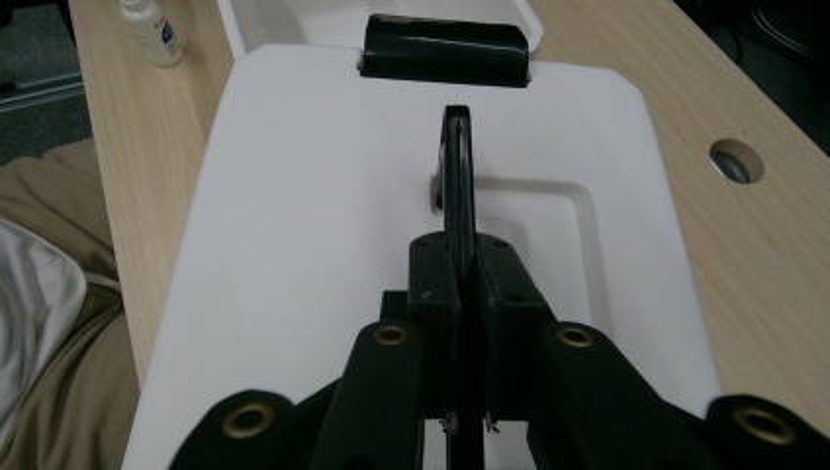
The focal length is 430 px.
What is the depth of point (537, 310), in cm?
7.4
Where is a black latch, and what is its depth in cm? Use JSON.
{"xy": [464, 53], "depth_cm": 16.7}
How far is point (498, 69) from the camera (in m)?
0.169
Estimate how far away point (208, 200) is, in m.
0.140
